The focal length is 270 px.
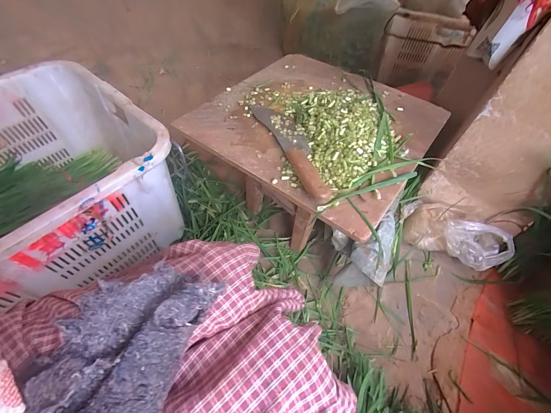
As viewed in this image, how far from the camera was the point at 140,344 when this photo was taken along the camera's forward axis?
23.7 centimetres

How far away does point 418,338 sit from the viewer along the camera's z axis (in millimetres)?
668

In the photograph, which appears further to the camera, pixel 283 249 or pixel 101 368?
pixel 283 249

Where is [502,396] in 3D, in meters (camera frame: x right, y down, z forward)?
(0.508, 0.425, 0.600)

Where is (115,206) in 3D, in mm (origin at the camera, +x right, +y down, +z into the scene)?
(-303, 0, 506)

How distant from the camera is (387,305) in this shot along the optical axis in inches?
27.87

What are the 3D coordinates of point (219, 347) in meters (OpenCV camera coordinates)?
(-0.062, 0.154, 0.292)

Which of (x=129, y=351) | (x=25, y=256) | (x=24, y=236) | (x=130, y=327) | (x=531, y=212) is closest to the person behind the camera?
(x=129, y=351)

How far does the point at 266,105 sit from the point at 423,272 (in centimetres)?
62.8

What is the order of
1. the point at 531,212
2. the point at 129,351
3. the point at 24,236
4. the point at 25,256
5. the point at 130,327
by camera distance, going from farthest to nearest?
the point at 531,212, the point at 25,256, the point at 24,236, the point at 130,327, the point at 129,351

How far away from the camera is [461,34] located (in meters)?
1.12

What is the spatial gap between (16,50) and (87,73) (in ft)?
3.65

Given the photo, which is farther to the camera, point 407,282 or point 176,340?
point 407,282

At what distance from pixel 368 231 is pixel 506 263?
0.66 metres

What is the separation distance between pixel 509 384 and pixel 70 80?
4.160 feet

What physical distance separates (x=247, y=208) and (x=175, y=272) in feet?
1.79

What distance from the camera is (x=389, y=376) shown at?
1.995 feet

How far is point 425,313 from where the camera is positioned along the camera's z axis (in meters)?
0.70

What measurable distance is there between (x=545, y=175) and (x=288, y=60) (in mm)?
669

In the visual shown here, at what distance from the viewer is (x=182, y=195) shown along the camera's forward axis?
33.19 inches

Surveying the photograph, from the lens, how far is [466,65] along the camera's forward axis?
2.959 ft

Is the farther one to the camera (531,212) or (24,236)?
(531,212)

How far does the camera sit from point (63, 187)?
0.72 metres
